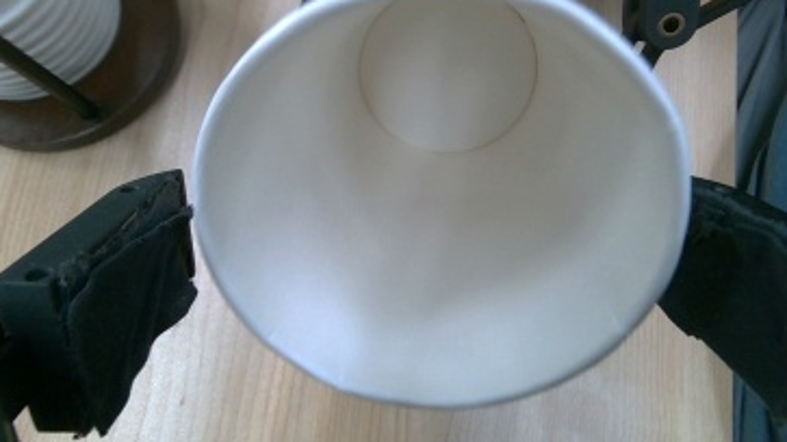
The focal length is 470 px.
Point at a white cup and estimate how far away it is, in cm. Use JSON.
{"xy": [441, 161], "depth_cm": 14.0}
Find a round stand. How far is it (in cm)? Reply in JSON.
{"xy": [35, 124], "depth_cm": 18.7}
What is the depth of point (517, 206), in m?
0.106
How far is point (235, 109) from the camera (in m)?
0.070
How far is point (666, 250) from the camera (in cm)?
6.8
